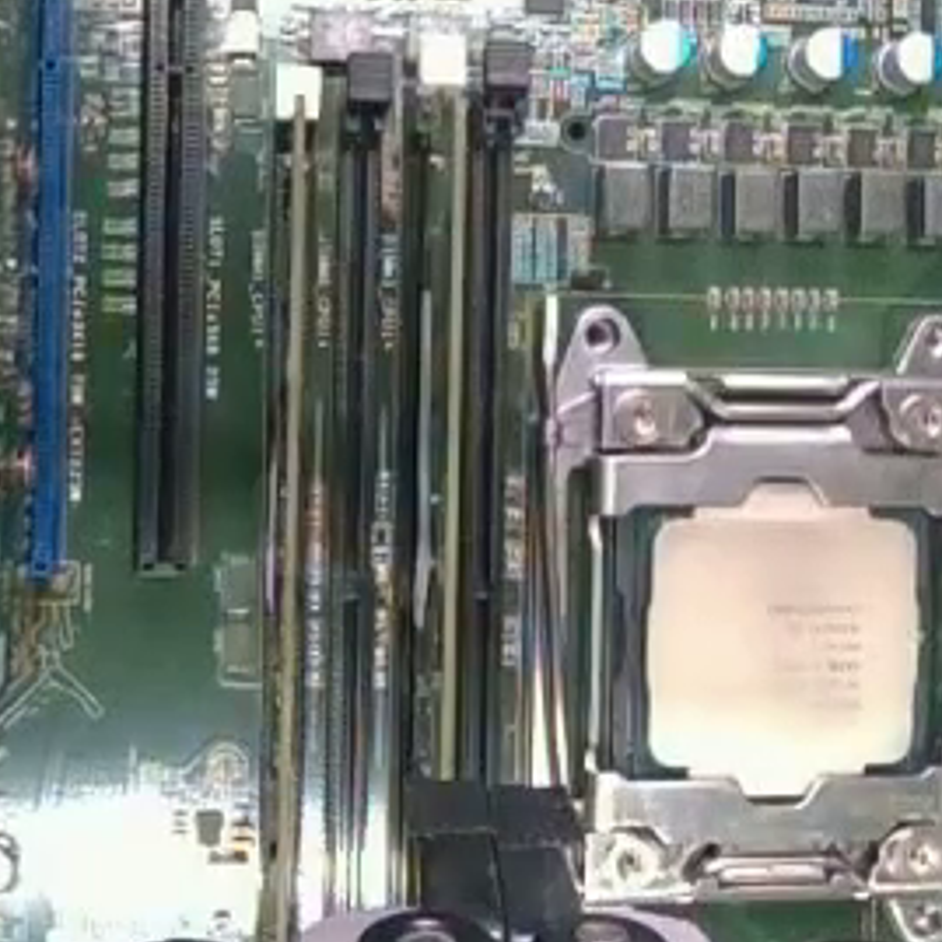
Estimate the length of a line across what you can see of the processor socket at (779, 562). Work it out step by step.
Actual size ≈ 8.3 cm
Endpoints: (770, 897), (785, 372)
Size in pixels = √((785 − 770)² + (897 − 372)²) = 525 px
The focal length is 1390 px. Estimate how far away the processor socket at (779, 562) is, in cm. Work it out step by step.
Distance from the camera = focal length × actual size / size in pixels = 1390 × 8.3 / 525 = 22.0 cm
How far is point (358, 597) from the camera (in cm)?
21.5
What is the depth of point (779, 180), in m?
0.221
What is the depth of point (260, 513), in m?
0.216
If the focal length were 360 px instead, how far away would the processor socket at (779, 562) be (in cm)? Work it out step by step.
Distance from the camera = focal length × actual size / size in pixels = 360 × 8.3 / 525 = 5.7 cm
